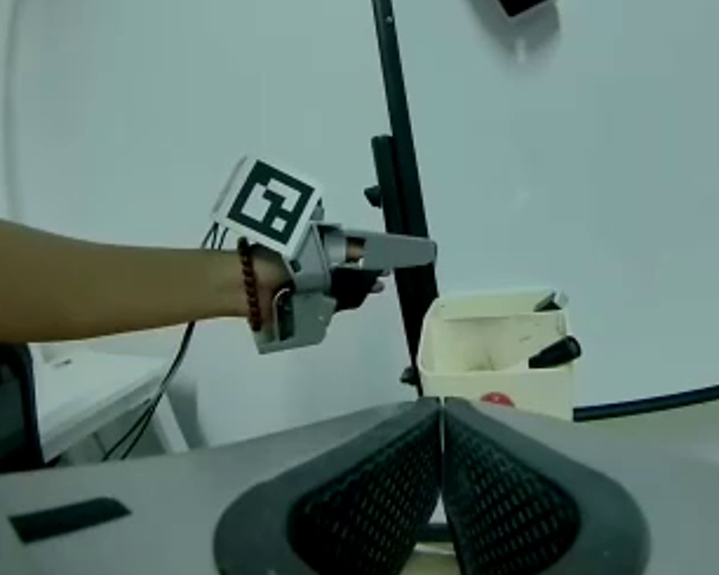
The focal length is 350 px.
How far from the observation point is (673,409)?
0.975 ft

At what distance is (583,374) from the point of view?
12.45 inches

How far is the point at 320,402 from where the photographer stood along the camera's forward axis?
1.571 feet

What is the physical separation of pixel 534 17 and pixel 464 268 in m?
0.249

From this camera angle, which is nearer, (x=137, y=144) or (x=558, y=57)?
(x=558, y=57)

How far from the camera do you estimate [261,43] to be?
0.359 metres

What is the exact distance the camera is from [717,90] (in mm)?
181

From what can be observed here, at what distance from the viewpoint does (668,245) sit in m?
0.246

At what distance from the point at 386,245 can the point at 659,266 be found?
0.259 m

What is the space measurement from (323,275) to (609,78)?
1.005 feet

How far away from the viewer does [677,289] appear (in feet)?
0.831

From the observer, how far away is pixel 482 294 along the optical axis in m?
0.331

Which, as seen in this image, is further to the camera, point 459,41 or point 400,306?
point 400,306

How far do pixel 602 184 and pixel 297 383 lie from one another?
0.433 metres

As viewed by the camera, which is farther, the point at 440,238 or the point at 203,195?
the point at 203,195

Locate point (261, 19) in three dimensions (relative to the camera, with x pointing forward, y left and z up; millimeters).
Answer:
(350, 131, 307)

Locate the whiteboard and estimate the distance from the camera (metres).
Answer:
[717,48], 0.167 metres

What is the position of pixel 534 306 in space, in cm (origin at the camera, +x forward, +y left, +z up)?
(28.7, -15.1, -2.0)
